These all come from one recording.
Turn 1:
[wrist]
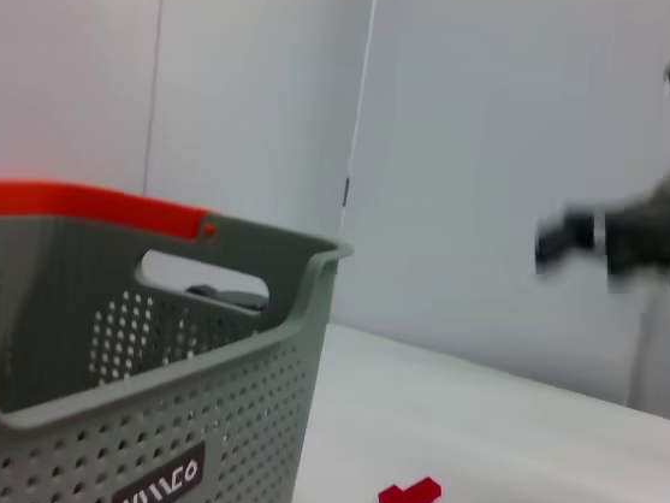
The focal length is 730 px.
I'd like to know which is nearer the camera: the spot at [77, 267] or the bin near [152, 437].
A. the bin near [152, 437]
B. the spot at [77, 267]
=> A
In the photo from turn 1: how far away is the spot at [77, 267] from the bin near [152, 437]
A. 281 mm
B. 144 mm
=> A
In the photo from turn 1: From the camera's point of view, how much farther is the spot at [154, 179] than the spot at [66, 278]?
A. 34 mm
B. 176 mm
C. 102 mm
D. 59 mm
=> C
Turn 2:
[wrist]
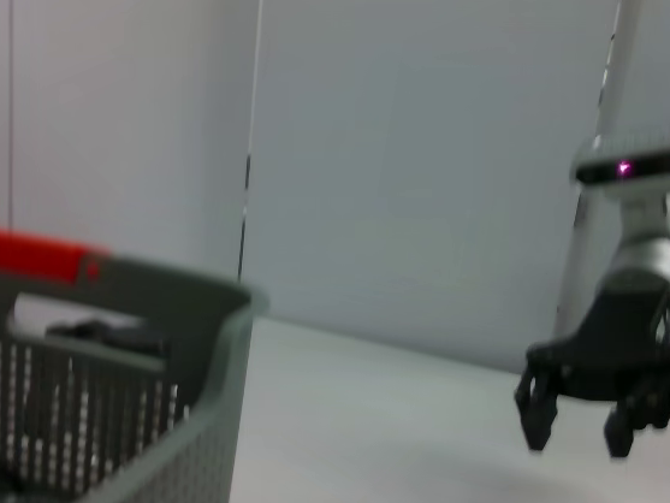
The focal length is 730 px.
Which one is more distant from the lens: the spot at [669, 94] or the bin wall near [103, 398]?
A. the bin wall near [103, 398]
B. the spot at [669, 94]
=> B
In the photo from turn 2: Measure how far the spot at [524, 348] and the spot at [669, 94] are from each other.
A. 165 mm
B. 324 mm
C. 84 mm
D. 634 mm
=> B
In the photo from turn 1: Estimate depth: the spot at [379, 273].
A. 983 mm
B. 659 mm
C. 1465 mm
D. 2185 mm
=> A
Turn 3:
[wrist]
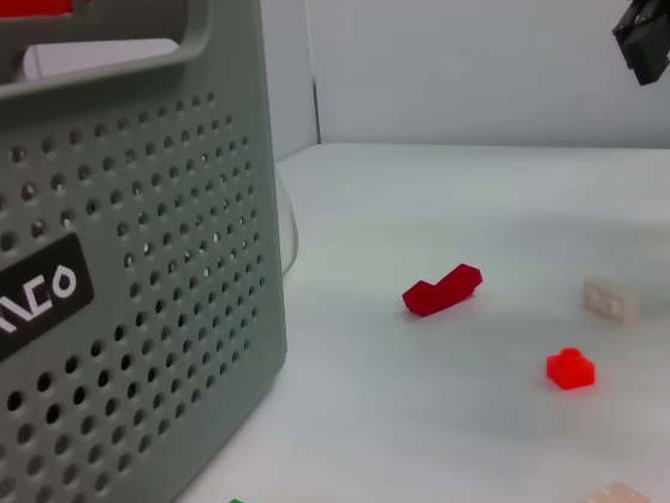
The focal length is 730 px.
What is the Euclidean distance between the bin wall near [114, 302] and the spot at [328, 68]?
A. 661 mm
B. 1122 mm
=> A
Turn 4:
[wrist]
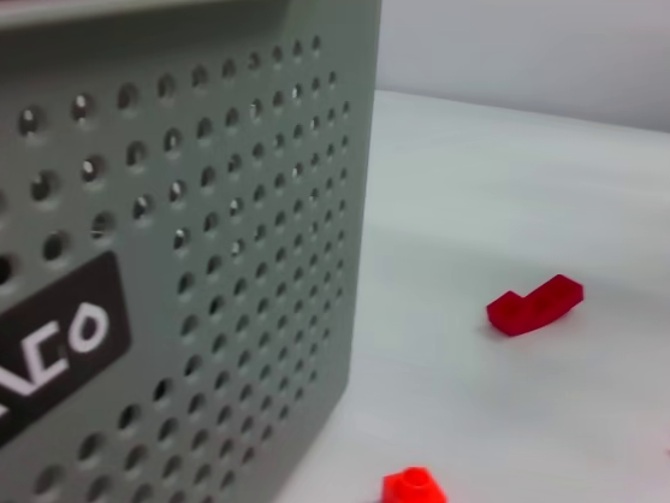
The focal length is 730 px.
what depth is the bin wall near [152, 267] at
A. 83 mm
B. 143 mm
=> B
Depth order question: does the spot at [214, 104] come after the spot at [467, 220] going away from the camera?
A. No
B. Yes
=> A
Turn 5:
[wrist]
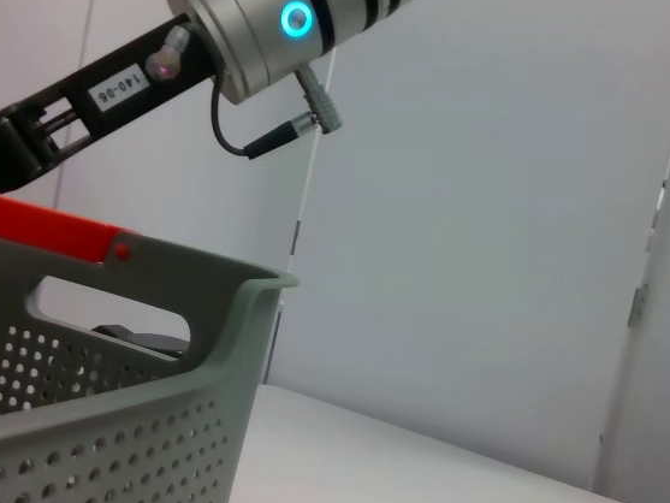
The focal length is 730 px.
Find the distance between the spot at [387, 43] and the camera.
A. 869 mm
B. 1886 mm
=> A
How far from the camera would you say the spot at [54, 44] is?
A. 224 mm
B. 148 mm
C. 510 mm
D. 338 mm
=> C
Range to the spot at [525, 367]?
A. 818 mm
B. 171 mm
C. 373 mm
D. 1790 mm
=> A
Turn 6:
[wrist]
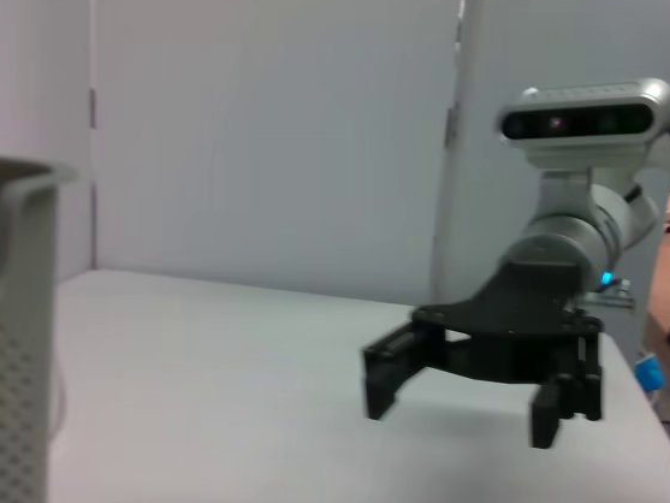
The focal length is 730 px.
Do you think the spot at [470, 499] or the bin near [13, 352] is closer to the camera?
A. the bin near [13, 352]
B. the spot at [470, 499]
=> A
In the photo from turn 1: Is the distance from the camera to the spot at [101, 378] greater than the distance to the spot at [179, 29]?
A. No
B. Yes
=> A
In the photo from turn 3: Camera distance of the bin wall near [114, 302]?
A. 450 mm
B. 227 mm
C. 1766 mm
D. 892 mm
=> B
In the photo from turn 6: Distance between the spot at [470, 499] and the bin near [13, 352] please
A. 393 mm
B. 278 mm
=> B
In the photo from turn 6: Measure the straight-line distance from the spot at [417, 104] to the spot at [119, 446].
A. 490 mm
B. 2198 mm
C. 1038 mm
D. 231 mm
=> A
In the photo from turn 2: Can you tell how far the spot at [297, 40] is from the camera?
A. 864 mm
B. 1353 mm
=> A
